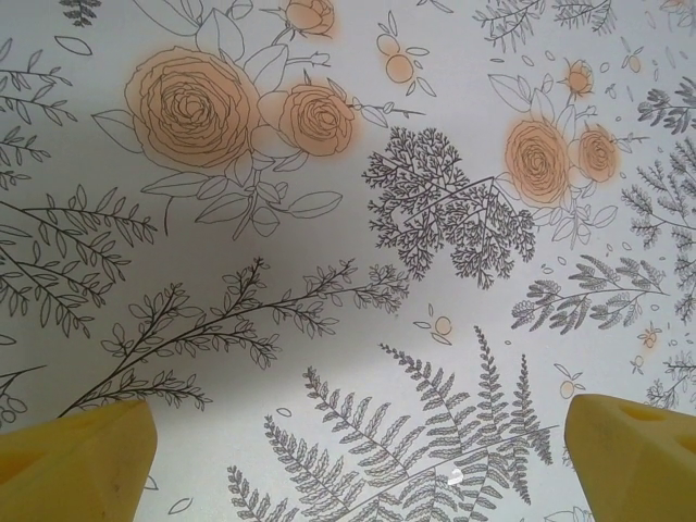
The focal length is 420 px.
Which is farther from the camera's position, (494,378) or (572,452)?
(494,378)

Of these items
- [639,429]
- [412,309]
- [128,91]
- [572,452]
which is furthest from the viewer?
[412,309]

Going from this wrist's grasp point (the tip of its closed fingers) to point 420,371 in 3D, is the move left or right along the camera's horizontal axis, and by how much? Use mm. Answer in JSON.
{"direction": "right", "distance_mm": 24}

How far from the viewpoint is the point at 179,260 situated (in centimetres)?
12.9

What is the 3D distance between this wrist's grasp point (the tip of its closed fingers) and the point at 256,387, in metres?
0.053

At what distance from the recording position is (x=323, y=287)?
147 millimetres

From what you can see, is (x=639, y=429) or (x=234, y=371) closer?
(x=639, y=429)

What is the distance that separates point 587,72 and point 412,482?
0.210 meters

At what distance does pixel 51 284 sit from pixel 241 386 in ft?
0.200

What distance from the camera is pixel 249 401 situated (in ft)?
0.439

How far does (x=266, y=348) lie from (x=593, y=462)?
94 millimetres

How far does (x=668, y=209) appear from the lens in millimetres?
230

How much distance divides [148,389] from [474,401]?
11.9 centimetres

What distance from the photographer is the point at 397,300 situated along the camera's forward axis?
0.517ft

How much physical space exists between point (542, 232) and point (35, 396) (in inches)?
7.62

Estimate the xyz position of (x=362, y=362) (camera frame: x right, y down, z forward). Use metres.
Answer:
(0.004, 0.036, 0.150)

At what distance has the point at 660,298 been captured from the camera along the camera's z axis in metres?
0.221

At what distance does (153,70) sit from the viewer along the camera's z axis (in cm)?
13.0

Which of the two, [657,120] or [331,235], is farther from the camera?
[657,120]

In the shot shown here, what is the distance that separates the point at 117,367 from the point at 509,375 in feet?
0.476

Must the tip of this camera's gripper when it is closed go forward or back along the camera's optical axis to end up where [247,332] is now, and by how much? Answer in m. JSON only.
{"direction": "forward", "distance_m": 0.041}

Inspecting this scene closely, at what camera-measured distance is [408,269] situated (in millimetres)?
161

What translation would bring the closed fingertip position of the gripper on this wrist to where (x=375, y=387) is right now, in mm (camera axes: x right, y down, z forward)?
(7, 11, 58)

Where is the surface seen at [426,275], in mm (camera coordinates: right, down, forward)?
(29, 5, 164)

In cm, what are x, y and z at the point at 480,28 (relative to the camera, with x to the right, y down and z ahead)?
(5.7, -10.3, 18.5)

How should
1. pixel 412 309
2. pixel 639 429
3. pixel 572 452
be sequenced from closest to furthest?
pixel 639 429
pixel 572 452
pixel 412 309

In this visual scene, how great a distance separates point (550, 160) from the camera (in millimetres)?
196
